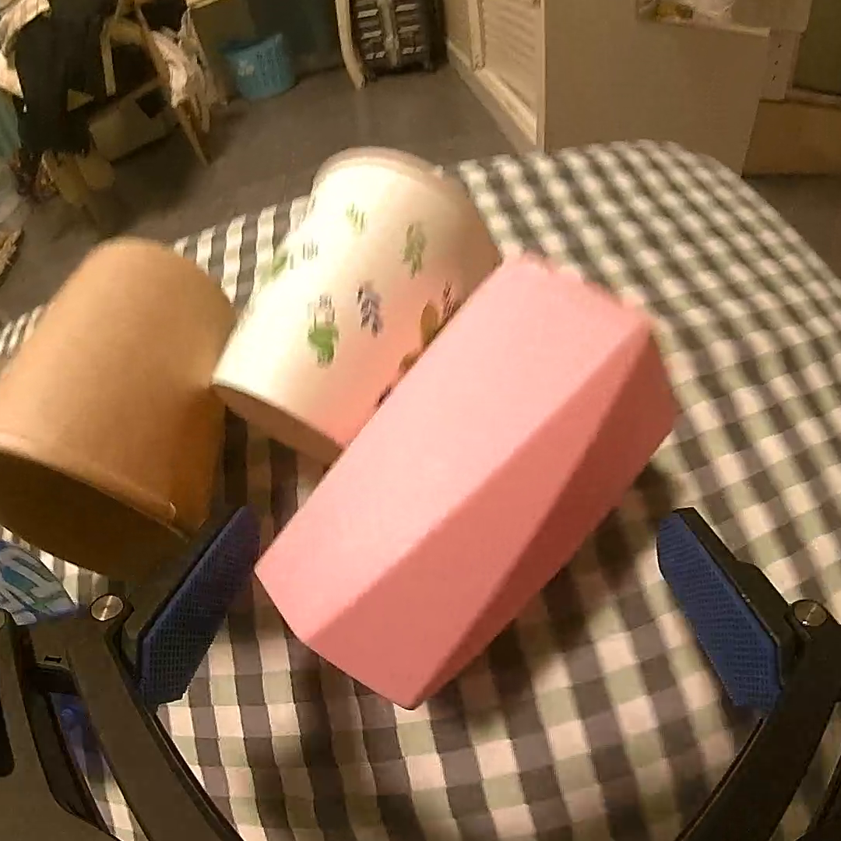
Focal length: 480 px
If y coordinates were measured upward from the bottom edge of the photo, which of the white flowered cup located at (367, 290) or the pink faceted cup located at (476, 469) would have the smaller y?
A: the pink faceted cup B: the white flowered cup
A

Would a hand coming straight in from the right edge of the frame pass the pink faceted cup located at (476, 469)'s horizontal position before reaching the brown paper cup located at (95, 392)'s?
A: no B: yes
B

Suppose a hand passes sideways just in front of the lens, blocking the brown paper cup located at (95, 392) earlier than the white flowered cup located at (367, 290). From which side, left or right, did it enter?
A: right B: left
B

